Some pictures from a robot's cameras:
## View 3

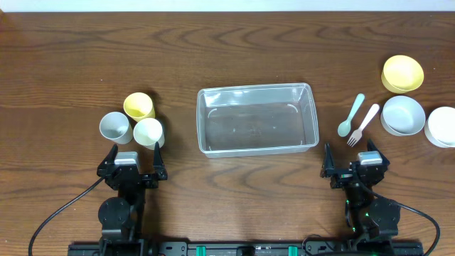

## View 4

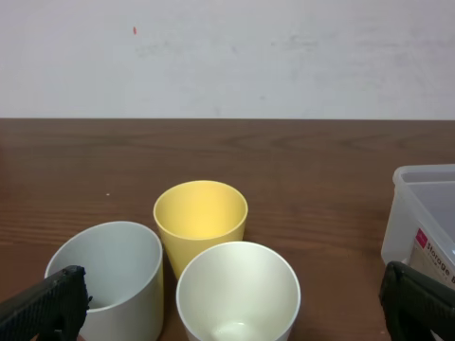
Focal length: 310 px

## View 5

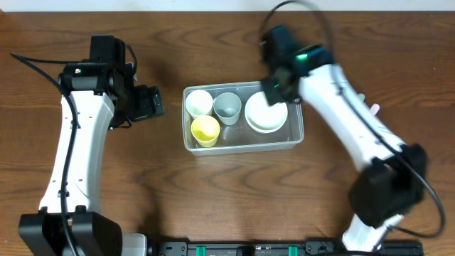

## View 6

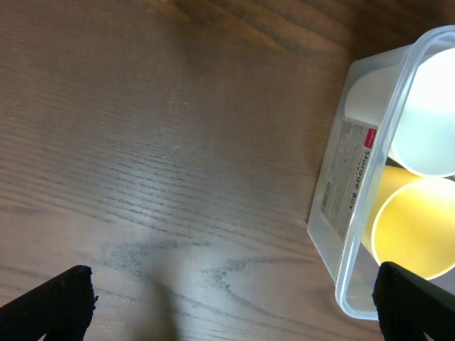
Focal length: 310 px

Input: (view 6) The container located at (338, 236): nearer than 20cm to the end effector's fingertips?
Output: yes
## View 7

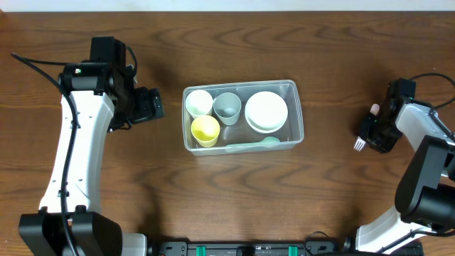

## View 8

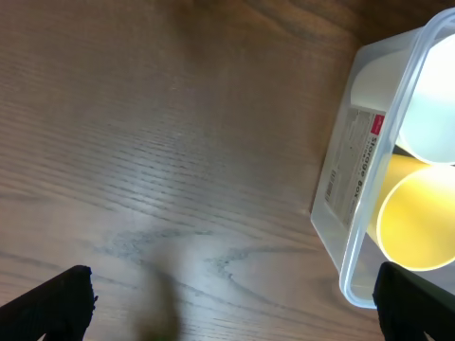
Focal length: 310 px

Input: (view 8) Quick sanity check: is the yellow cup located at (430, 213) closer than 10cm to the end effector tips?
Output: no
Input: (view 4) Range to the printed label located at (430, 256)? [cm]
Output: roughly 21.9cm
